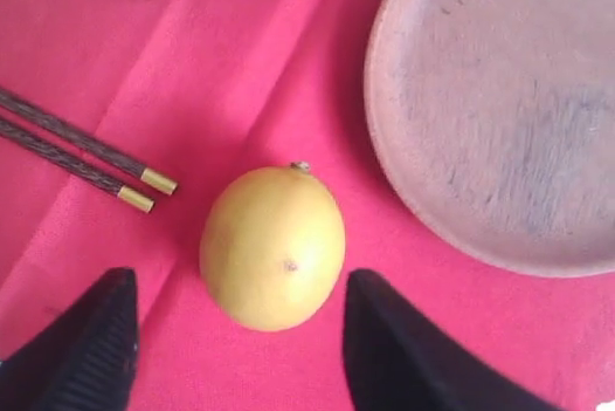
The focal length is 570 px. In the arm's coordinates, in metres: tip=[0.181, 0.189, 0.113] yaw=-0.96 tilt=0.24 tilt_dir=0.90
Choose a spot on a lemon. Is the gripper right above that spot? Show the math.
Lemon: pixel (273, 247)
Spot straight below the gripper: (255, 222)
Offset right in the image ≈ 0.006 m
Offset up in the image ≈ -0.008 m
Image right, in the arm's axes = (cos(yaw), sin(yaw)) = (cos(-0.96), sin(-0.96)) = (0.574, -0.819)
Image up, in the arm's axes = (-sin(yaw), cos(yaw)) = (0.819, 0.574)
Move = offset right · image right + offset up · image up = 0.006 · (0.574, -0.819) + (-0.008) · (0.819, 0.574) = (-0.003, -0.010) m
New position = tip + move = (0.181, 0.189) + (-0.003, -0.010) = (0.178, 0.179) m
Distance to move = √((-0.003)² + (-0.010)²) = 0.010 m
Lined up (within 0.02 m)? 0.010 < 0.02, so yes
